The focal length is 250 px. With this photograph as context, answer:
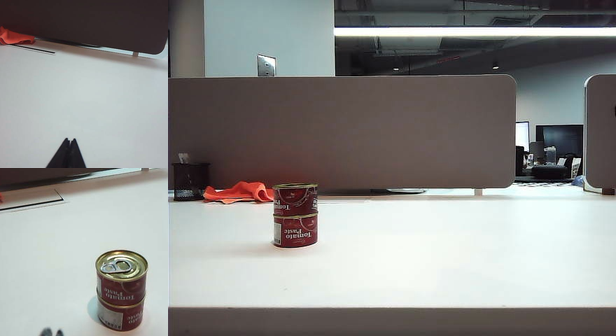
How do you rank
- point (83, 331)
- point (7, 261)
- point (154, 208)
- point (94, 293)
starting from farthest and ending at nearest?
1. point (154, 208)
2. point (7, 261)
3. point (94, 293)
4. point (83, 331)

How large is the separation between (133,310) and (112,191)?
449 millimetres

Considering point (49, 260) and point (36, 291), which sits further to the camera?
point (49, 260)

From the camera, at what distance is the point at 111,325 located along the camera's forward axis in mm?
284

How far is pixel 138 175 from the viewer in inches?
30.38

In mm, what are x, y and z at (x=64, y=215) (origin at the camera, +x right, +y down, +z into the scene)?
(-42, -80, 547)

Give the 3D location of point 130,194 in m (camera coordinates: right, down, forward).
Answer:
(0.117, -0.144, 0.634)

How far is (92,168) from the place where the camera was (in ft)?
2.43

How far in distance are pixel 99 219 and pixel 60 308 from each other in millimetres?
255

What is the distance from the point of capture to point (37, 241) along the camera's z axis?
0.46 metres

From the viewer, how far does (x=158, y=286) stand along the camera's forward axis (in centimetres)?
34.5

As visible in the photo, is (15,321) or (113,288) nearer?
(113,288)

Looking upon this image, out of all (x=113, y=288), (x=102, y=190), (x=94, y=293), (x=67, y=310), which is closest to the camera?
(x=113, y=288)

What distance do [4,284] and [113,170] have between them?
0.61 m

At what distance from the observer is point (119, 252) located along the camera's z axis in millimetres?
283

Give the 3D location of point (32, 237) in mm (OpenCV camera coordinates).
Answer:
(-96, -27, 468)

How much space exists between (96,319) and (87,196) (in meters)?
0.40

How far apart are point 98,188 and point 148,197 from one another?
0.465ft

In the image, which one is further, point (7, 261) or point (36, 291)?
point (7, 261)

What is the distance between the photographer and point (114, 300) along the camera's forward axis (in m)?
0.26

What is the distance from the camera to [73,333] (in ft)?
0.93

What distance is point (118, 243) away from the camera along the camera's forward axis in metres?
0.44
